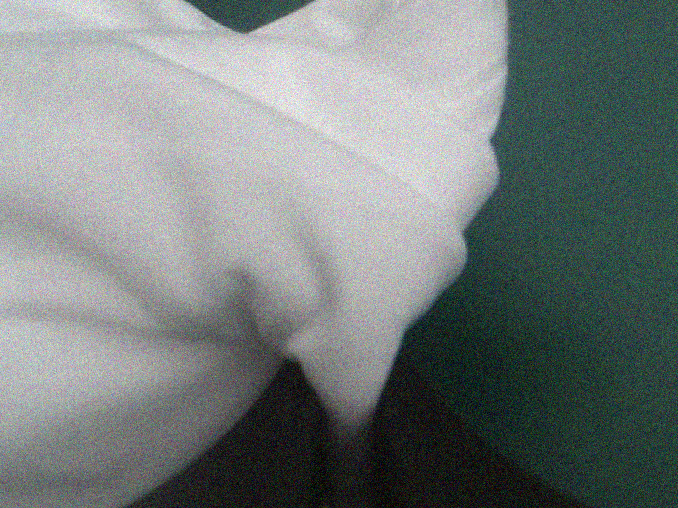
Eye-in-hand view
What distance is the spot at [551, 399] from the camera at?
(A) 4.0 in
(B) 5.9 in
(B)
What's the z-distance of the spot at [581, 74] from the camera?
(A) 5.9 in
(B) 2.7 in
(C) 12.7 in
(A)
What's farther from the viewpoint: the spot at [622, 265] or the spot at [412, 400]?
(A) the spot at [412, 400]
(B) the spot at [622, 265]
(B)
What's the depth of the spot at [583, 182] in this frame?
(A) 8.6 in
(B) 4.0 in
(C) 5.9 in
(C)
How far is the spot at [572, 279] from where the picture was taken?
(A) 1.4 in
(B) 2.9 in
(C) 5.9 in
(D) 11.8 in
(C)
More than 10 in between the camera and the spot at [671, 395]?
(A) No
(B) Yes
(A)
